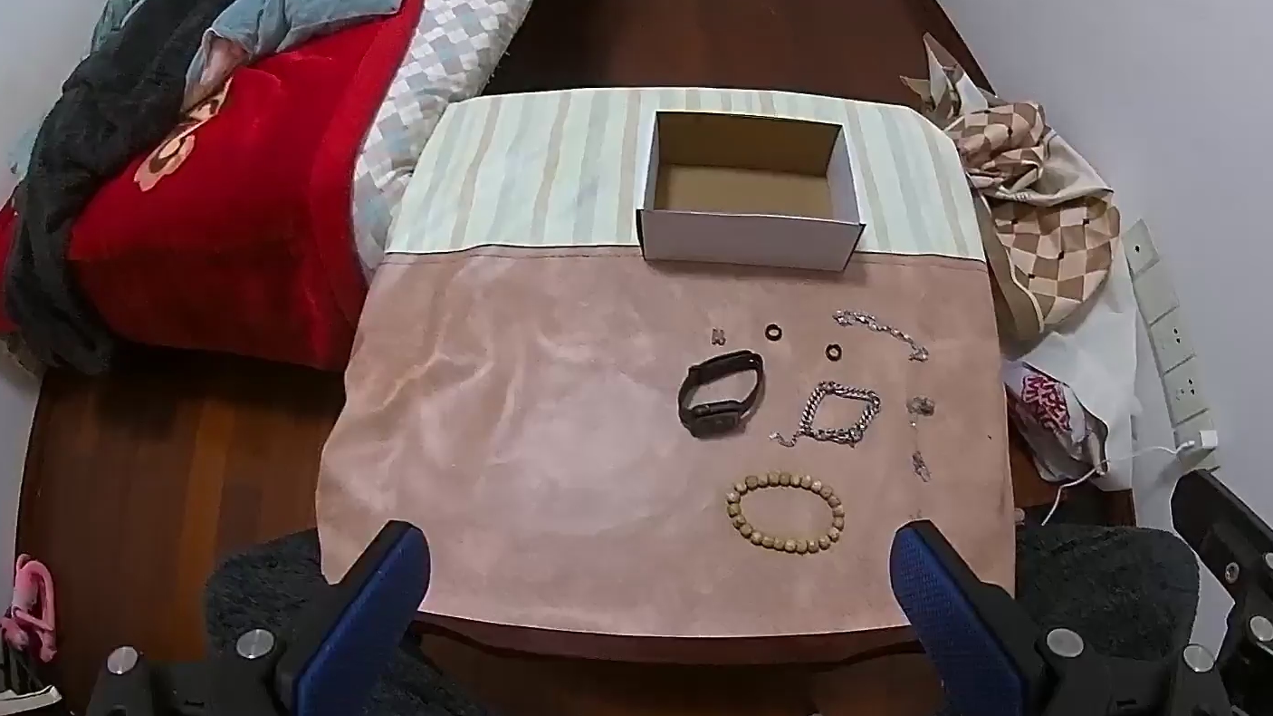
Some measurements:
Between the striped cloth @ (511, 169) and the black smartwatch, what's closest to the camera? Reply in plain English.
Answer: The black smartwatch, I think.
Set the gripper width for the black smartwatch: how wide is it? Reply in plain English.
Answer: 6.9 cm, roughly.
Depth of the pink suede-like cloth @ (506, 419) from the viewer? Reply in plain English.
Answer: The depth is 42.7 cm.
Checking: how far is the cardboard box @ (742, 189) from the pink suede-like cloth @ (506, 419)? Reply in plain English.
Answer: Roughly 30.3 cm in a straight line.
Where along the depth axis is the cardboard box, counting from the camera? Reply in plain English.
Answer: The camera is 51.1 cm from the cardboard box.
